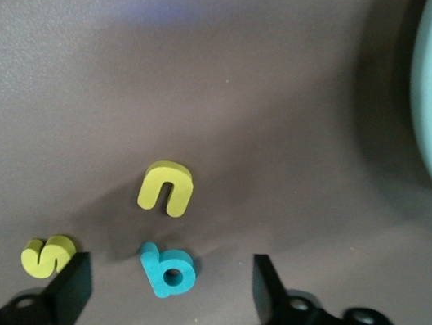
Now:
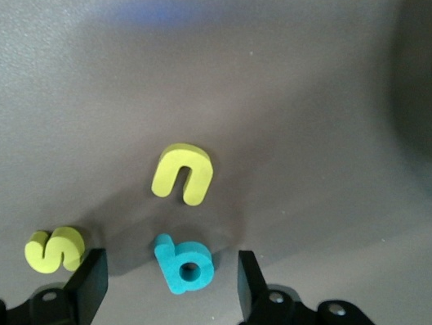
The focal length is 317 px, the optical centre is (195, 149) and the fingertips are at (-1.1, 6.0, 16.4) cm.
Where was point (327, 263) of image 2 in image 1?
[301, 267]
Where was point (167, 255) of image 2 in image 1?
[152, 262]
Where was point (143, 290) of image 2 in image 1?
[129, 294]
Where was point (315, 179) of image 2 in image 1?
[288, 193]
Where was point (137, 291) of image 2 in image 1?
[124, 295]
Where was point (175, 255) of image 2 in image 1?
[160, 262]
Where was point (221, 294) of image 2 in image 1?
[203, 297]
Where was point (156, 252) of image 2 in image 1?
[142, 259]
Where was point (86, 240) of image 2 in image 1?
[77, 247]
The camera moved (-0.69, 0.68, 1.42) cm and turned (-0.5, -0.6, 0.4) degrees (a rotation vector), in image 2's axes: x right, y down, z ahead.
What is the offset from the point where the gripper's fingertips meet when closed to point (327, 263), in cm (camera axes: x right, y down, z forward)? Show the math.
Match in image 1: (301, 267)
Lens distortion: small
Without the rotation = (301, 267) rotated by (0.5, 0.6, -0.4) degrees = (305, 264)
Parallax in x = 305 - 327 = -22 px
Pixels from centre = 305 - 195 = 110 px
Depth = (focal length * move right - pixels from centre * move ahead) / parallax = (317 * (-0.69) - 110 * 1.42) / (-22) = (-218.73 - 156.2) / (-22) = -374.93 / (-22) = 17.0 cm
Right of the camera = (x - centre x) * depth / focal length = (327 - 195) * 17.0 / 317 = 7.1 cm
Down from the camera = (y - centre y) * depth / focal length = (263 - 149) * 17.0 / 317 = 6.1 cm
From the fingertips = (right, down, depth) - fingertips = (7.1, 6.1, 17.0) - (-1.1, 6.0, 16.4) = (8.2, 0.1, 0.6) cm
Would closing now pinch that exact spot? no
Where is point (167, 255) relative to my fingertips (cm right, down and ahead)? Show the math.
Match in image 1: (152, 262)
Lens distortion: small
Without the rotation = (152, 262) rotated by (0.5, 0.6, -0.4) degrees = (156, 259)
Parallax in x = 156 - 167 = -11 px
Pixels from centre = 156 - 195 = -39 px
Depth = (focal length * move right - pixels from centre * move ahead) / parallax = (317 * (-0.69) - (-39) * 1.42) / (-11) = (-218.73 - (-55.38)) / (-11) = -163.35 / (-11) = 14.8 cm
Right of the camera = (x - centre x) * depth / focal length = (167 - 195) * 14.8 / 317 = -1.3 cm
Down from the camera = (y - centre y) * depth / focal length = (255 - 149) * 14.8 / 317 = 4.9 cm
From the fingertips = (right, down, depth) - fingertips = (-1.3, 4.9, 14.8) - (-1.1, 6.0, 16.4) = (-0.2, -1.1, -1.6) cm
Would closing now pinch that exact spot? maybe
